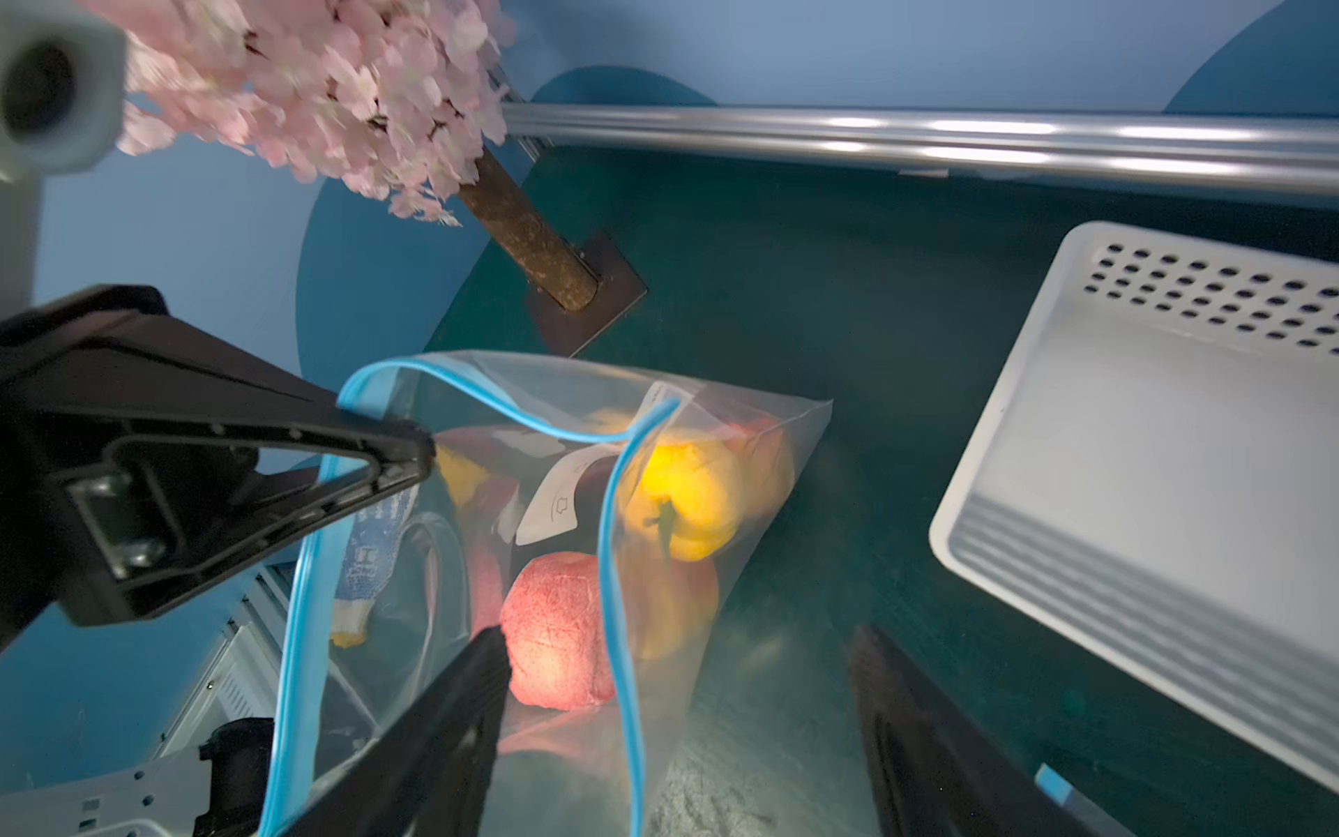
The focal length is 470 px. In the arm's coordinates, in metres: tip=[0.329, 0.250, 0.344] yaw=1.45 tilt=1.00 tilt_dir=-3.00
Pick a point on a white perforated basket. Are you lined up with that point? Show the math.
White perforated basket: pixel (1141, 503)
Going straight down, the gripper lands at: (830, 662)
Offset right in the image ≈ 0.225 m
Offset up in the image ≈ 0.092 m
Image right, in the arm's axes = (cos(yaw), sin(yaw)) = (cos(1.45), sin(1.45)) = (0.121, 0.993)
Image up, in the arm's axes = (-sin(yaw), cos(yaw)) = (-0.993, 0.121)
Move = offset right * image right + offset up * image up = 0.225 * (0.121, 0.993) + 0.092 * (-0.993, 0.121) = (-0.064, 0.235) m
New position = tip + move = (0.329, 0.250) + (-0.064, 0.235) = (0.265, 0.485) m
Length of the move = sqrt((-0.064)^2 + 0.235^2) = 0.244 m
Lined up (within 0.02 m)? 0.244 >= 0.02, so no
